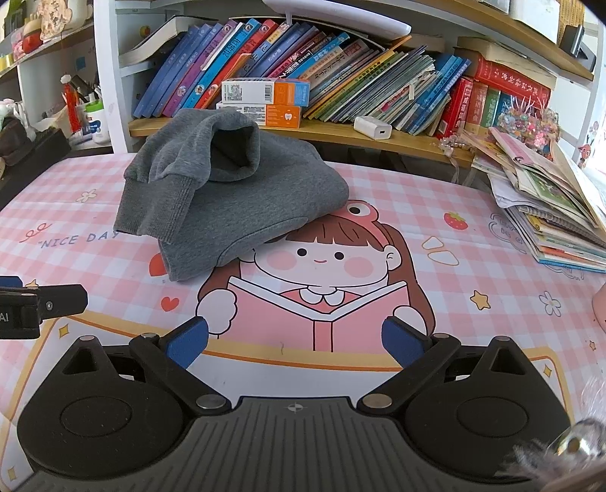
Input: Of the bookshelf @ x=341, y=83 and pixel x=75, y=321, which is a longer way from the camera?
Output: the bookshelf @ x=341, y=83
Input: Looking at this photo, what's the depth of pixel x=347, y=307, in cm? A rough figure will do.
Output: approx. 23 cm
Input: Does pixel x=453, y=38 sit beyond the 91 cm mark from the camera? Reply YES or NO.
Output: NO
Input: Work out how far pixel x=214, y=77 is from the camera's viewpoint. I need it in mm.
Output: approx. 430 mm
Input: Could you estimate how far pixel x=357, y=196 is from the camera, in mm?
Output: approx. 359 mm
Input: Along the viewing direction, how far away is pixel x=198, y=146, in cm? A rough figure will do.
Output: approx. 20 cm
